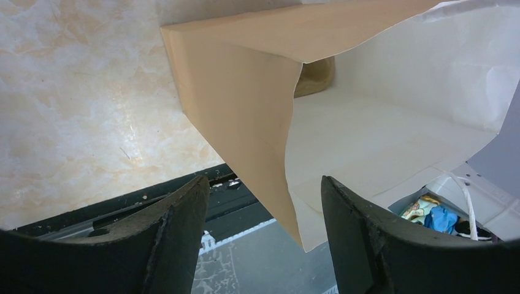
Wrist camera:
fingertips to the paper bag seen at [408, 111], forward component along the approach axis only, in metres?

about 0.133 m

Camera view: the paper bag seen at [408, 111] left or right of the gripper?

right

